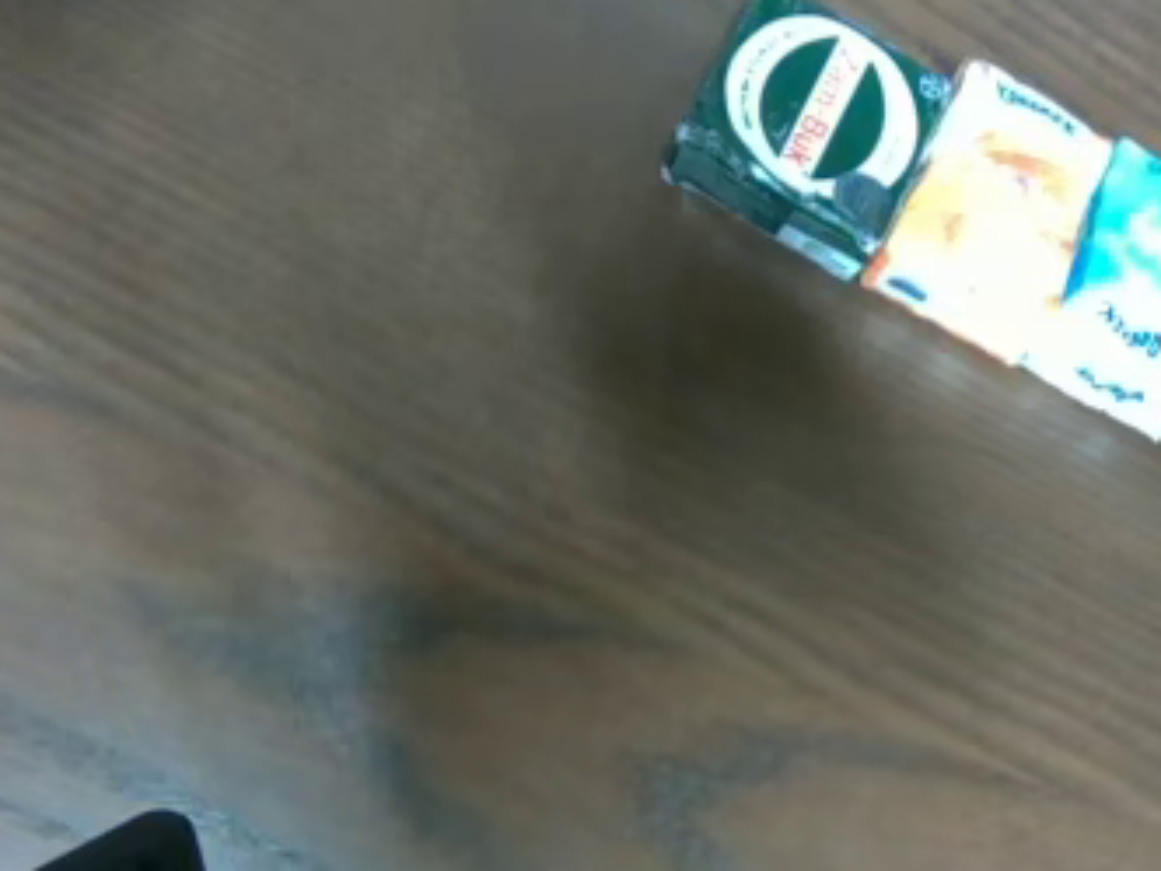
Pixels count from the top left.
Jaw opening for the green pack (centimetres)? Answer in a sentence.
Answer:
To fit around the green pack, the fingers should spread 6.1 centimetres.
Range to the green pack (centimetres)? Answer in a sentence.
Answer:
The distance from the camera to the green pack is 30.4 centimetres.
